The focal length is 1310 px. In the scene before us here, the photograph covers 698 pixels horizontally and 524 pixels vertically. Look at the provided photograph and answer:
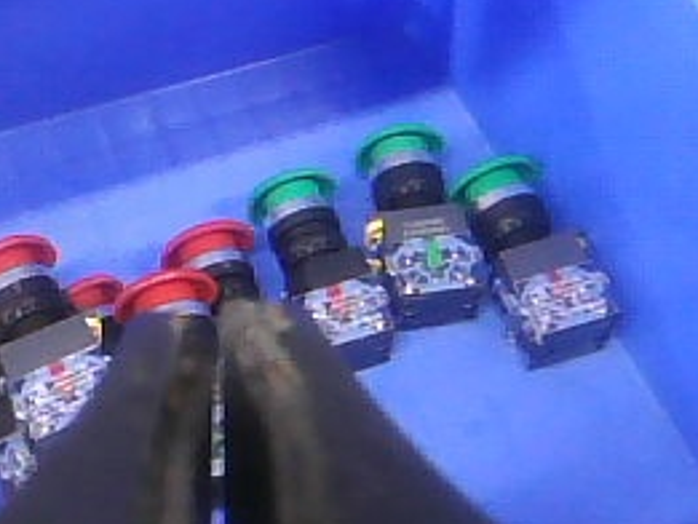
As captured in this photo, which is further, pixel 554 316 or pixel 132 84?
pixel 132 84

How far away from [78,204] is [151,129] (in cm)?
5.0

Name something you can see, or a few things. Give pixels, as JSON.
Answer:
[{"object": "red button", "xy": [167, 298]}]

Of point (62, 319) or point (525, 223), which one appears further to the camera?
point (525, 223)

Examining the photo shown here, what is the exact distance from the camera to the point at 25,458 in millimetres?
448

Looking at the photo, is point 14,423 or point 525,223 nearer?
point 14,423

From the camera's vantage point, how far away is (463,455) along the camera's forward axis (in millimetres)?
500

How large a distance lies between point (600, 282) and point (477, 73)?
113 millimetres

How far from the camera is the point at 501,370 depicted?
0.520 metres

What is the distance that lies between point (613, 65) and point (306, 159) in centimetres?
15.0

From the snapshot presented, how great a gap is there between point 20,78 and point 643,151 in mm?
251

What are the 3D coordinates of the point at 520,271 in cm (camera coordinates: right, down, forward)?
(6.4, 0.3, 51.0)

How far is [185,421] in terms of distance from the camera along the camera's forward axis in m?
0.104

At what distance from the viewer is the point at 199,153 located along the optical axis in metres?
0.564

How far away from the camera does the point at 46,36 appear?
0.522 metres

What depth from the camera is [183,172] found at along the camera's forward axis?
1.830 ft

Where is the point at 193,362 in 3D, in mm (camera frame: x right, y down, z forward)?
(-13, 8, 112)

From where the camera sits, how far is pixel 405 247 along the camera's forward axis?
1.685 feet
